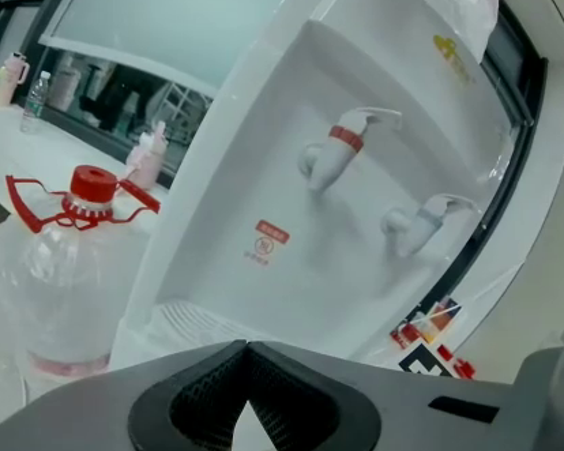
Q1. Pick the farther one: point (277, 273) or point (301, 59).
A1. Between point (301, 59) and point (277, 273), the one that lies farther from the camera is point (277, 273).

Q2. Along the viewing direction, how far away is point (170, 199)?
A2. The scene depth at point (170, 199) is 0.145 metres.

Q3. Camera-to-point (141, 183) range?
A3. From where the picture was taken, point (141, 183) is about 0.502 metres away.

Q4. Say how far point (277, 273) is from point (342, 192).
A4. Straight-line distance, point (277, 273) to point (342, 192): 0.104 metres.

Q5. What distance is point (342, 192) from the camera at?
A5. In camera coordinates, point (342, 192) has a depth of 0.201 metres.

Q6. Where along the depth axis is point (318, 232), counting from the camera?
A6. The distance from the camera to point (318, 232) is 0.207 metres.

